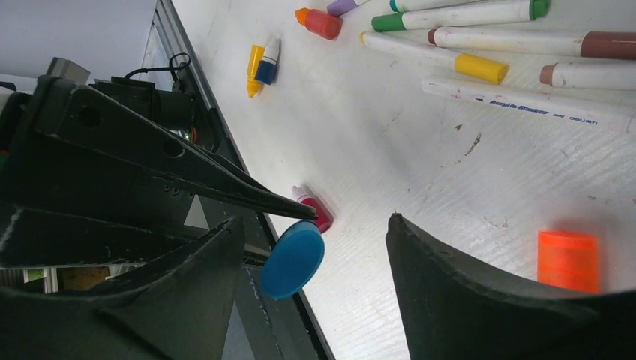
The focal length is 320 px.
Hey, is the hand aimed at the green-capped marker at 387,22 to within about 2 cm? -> No
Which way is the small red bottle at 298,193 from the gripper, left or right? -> Left
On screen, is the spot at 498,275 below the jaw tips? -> Yes
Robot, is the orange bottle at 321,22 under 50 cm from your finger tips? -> Yes
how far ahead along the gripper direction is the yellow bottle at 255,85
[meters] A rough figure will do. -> Roughly 0.25 m
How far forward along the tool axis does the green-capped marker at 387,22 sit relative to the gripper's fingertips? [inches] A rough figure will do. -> Roughly 7 in
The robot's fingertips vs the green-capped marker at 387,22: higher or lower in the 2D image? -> Lower
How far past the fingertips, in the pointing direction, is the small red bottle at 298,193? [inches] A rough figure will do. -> Roughly 5 in
